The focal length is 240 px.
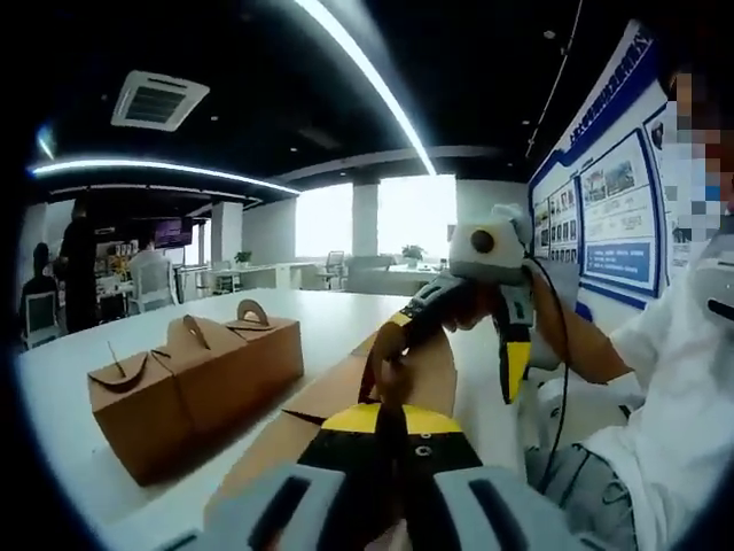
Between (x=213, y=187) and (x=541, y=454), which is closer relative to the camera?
(x=541, y=454)

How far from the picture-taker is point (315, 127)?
263.5 cm

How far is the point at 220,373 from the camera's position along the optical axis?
0.187 m

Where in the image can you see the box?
(327, 402)

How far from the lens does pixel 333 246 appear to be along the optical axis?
4932 millimetres

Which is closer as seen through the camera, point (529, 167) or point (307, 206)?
point (529, 167)

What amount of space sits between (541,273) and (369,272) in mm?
2127

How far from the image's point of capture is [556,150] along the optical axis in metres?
2.090

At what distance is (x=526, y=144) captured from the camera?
2.797 metres

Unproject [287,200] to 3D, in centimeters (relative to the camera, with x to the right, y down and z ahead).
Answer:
(-228.4, -220.6, 504.1)

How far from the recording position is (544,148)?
2426mm

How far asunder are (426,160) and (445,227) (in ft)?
4.372

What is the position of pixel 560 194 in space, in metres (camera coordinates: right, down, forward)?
(2.198, -1.252, 2.251)

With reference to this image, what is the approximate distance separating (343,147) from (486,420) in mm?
4117

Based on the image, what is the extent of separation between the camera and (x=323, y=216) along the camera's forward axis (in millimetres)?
4919

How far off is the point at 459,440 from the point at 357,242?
4.845 m

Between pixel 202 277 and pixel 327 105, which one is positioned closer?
pixel 327 105

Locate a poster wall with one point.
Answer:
(619, 218)

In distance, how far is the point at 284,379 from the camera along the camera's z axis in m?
0.288
